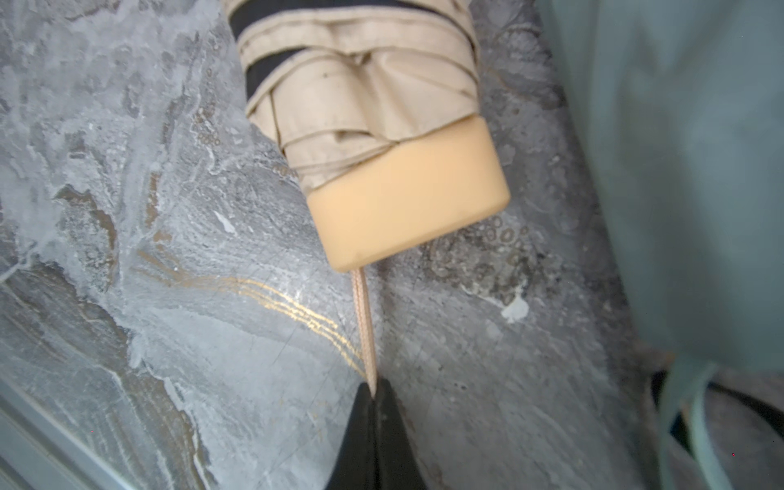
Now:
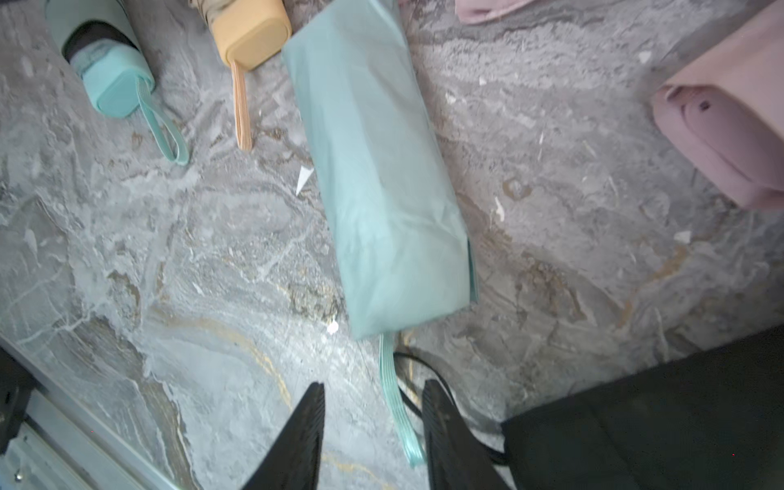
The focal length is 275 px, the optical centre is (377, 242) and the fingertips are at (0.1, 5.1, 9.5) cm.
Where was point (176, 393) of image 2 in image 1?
[189, 399]
